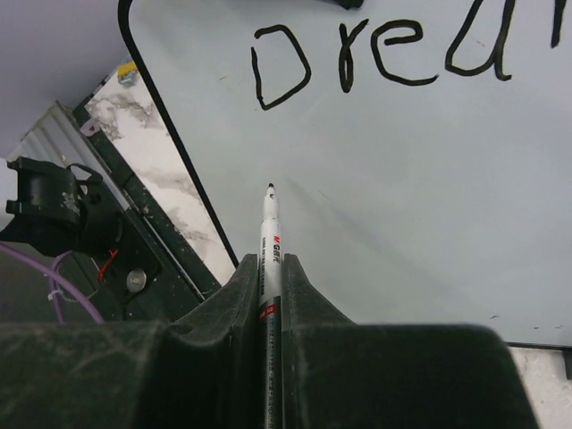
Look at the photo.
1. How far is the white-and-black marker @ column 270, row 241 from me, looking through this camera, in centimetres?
14.8 cm
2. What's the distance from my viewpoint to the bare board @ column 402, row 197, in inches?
8.5 in
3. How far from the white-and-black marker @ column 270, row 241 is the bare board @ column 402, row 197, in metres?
0.106 m
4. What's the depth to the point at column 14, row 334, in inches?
1.4 in
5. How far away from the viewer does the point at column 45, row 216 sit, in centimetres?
34.1 cm
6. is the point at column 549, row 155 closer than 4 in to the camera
no
